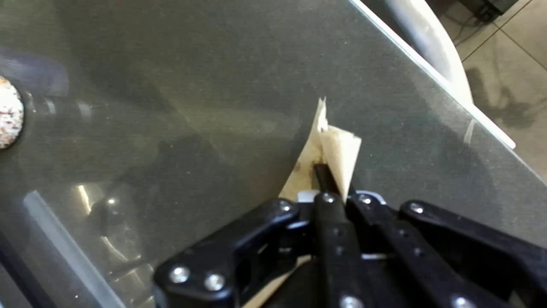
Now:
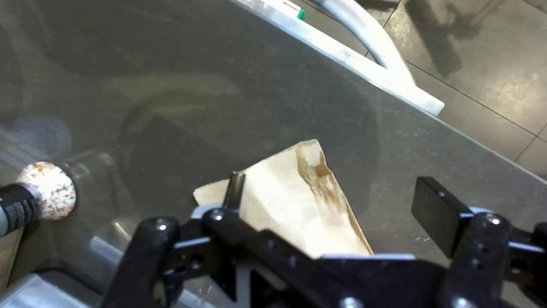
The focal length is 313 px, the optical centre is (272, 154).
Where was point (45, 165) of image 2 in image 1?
[2, 81]
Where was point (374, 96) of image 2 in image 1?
[428, 94]
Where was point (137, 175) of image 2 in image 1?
[99, 122]
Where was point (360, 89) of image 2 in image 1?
[410, 80]
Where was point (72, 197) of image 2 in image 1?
[14, 127]
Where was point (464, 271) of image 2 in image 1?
on the gripper
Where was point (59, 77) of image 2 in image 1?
out of view
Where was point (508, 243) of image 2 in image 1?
on the gripper
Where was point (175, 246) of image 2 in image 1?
on the gripper
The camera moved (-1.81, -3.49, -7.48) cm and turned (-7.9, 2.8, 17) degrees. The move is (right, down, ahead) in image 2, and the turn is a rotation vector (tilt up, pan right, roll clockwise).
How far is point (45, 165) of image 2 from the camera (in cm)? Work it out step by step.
In image 1: (2, 81)
Lens distortion: small
With the camera's turn undone = (2, 81) rotated by (7.9, -2.8, -17) degrees = (-50, 122)
Disparity in x = -50 - 45 = -95 px
Pixels from centre = -50 - 272 = -322 px
Depth = (focal length * move right - pixels from centre * move ahead) / disparity = (313 * (-1.81) - (-322) * (-7.48)) / (-95) = (-566.53 - 2408.56) / (-95) = -2975.09 / (-95) = 31.3 cm
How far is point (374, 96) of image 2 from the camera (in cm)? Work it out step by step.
In image 1: (428, 94)
Lens distortion: small
With the camera's turn undone = (428, 94) rotated by (7.9, -2.8, -17) degrees = (385, 8)
Disparity in y = 8 - 96 = -88 px
Pixels from centre = 8 - 154 = -146 px
Depth = (focal length * move down - pixels from centre * move ahead) / disparity = (313 * (-3.49) - (-146) * (-7.48)) / (-88) = (-1092.37 - 1092.08) / (-88) = -2184.45 / (-88) = 24.8 cm
